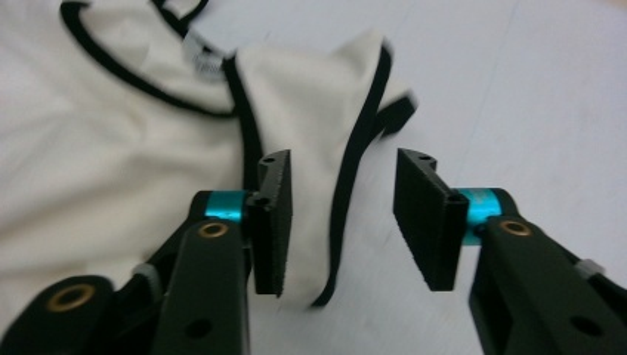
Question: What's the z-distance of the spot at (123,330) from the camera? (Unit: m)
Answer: 0.053

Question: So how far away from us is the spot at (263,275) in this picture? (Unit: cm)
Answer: 8.0

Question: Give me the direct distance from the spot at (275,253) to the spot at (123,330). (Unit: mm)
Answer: 35

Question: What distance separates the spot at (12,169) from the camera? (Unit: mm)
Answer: 162

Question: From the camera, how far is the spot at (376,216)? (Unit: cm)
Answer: 16.6

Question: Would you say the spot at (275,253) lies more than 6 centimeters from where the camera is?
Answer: yes

